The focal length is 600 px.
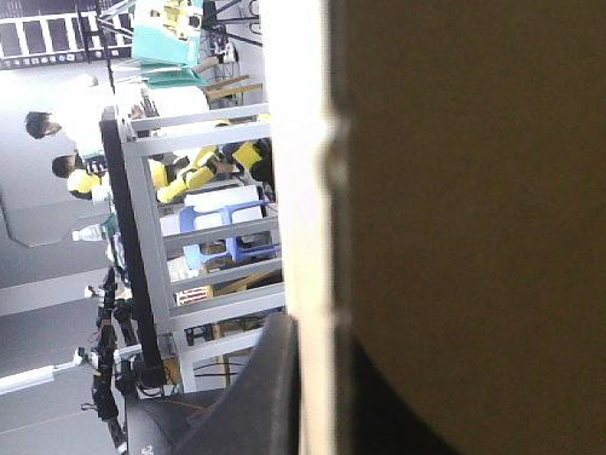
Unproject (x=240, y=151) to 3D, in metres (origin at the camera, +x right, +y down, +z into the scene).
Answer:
(-0.318, -0.383, 3.003)

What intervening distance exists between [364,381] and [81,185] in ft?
9.349

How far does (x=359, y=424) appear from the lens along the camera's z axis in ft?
0.259

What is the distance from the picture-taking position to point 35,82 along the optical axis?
4226mm

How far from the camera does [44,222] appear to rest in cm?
451.9

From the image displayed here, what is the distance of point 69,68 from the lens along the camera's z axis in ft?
14.011

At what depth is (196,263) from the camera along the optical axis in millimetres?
3423

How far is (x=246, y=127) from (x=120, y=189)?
1.169ft

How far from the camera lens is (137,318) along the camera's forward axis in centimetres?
161.6

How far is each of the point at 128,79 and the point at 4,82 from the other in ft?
6.020

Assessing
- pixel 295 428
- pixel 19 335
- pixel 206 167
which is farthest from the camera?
pixel 19 335

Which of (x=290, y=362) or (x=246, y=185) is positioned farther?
(x=246, y=185)

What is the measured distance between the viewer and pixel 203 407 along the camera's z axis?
1.487m

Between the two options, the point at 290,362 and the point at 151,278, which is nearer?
the point at 290,362

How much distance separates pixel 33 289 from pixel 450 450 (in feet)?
16.206

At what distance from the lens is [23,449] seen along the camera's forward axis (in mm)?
3227

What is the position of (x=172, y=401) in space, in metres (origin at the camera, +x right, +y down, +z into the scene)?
(-0.337, 0.448, 1.575)

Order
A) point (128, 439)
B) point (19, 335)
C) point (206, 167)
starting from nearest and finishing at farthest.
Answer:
point (128, 439) → point (206, 167) → point (19, 335)

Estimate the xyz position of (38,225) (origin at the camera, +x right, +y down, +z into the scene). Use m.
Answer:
(-1.984, -0.016, 4.519)

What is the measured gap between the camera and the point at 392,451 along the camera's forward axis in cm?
7.2

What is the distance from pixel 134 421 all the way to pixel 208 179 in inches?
60.01

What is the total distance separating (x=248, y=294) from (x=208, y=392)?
1.000ft

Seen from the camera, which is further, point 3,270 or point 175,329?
point 3,270
